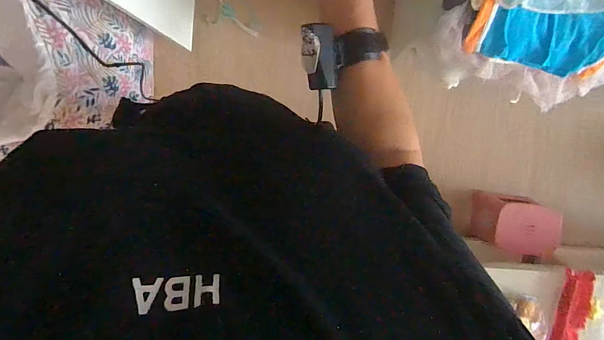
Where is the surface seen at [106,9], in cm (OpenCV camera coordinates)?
(-59.6, -49.3, 106.9)

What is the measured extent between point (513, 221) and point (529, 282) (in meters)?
0.35

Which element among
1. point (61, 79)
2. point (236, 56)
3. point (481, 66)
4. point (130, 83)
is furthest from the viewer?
point (236, 56)

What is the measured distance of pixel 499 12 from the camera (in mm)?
639

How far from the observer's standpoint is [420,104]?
1.35m

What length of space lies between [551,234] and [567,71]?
627 mm

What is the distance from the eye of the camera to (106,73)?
3.463 ft

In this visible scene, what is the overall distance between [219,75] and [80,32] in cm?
50.6

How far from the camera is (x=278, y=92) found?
1.34 meters

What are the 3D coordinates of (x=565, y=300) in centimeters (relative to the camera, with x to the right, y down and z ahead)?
(72.4, 35.6, 91.2)

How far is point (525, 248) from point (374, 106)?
1148mm

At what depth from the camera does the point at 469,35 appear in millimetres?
680

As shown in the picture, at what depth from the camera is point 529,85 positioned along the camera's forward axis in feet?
2.54

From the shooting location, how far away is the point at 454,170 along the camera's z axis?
1.50 m

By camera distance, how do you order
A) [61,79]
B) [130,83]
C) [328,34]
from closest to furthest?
[328,34], [61,79], [130,83]

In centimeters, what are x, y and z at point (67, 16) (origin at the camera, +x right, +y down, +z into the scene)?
(-61.2, -40.3, 92.1)

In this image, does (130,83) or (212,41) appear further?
(212,41)

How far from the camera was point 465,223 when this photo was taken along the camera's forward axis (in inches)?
57.01

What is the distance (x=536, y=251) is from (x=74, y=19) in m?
1.64

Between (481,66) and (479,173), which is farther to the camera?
(479,173)

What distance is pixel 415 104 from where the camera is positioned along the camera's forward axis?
4.483 ft

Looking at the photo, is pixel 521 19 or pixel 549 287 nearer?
pixel 521 19

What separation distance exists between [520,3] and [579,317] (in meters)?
0.86
